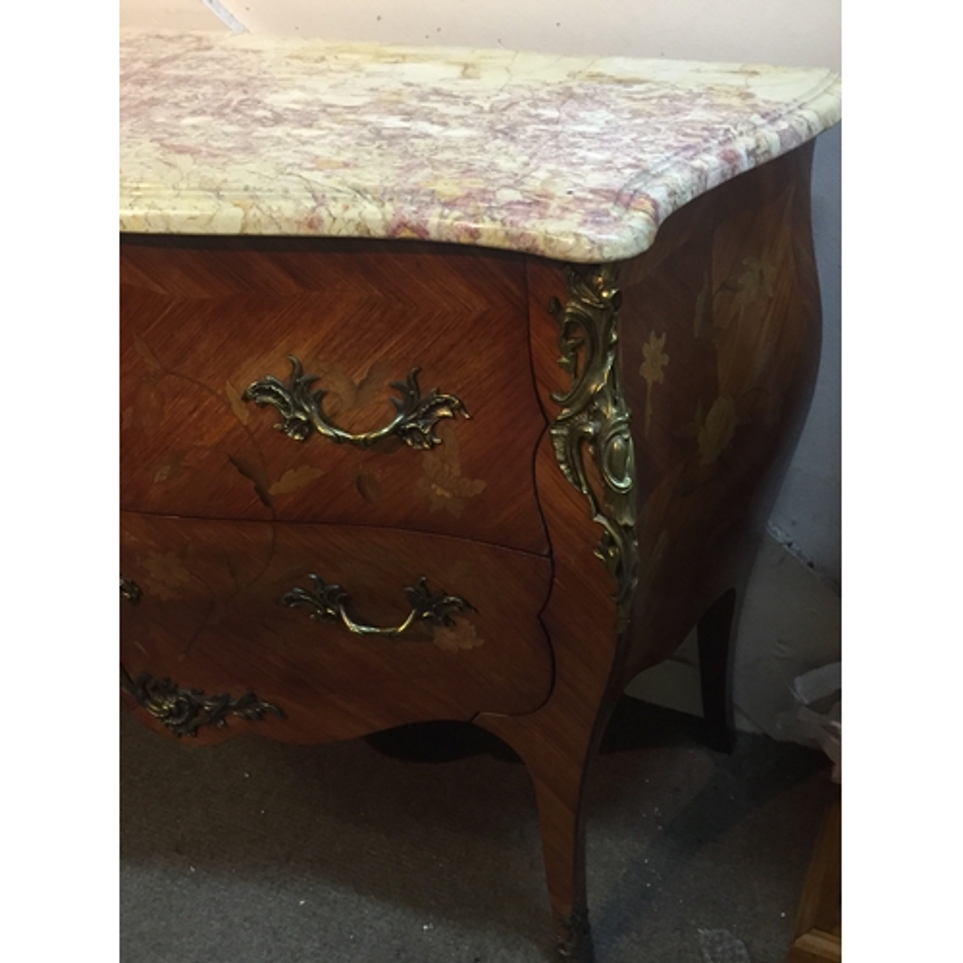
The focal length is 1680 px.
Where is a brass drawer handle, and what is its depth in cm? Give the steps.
Location: (312, 413)
Edges: (243, 397), (468, 416)
Size in pixels = sqrt((468 - 243)**2 + (416 - 397)**2) = 226 px
Physical size ~ 18.7 cm
Distance from the camera = focal length * physical size / size in pixels = 1680 * 18.7 / 226 = 139.0 cm
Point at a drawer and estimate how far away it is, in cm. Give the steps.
Location: (322, 621)
Edges: (122, 617), (546, 636)
Size in pixels = sqrt((546 - 122)**2 + (636 - 617)**2) = 424 px
Physical size ~ 38.2 cm
Distance from the camera = focal length * physical size / size in pixels = 1680 * 38.2 / 424 = 151.4 cm
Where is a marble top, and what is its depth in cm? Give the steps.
Location: (443, 141)
Edges: (120, 141), (831, 124)
Size in pixels = sqrt((831 - 120)**2 + (141 - 124)**2) = 711 px
Physical size ~ 59.0 cm
Distance from the camera = focal length * physical size / size in pixels = 1680 * 59.0 / 711 = 139.4 cm
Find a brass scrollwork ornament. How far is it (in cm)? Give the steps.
Location: (599, 422)
Edges: (580, 268), (623, 626)
Size in pixels = sqrt((623 - 580)**2 + (626 - 268)**2) = 361 px
Physical size ~ 27.9 cm
Distance from the camera = focal length * physical size / size in pixels = 1680 * 27.9 / 361 = 129.8 cm
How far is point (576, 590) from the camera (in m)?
1.40
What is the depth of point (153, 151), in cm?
138.9
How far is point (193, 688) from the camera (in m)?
1.61
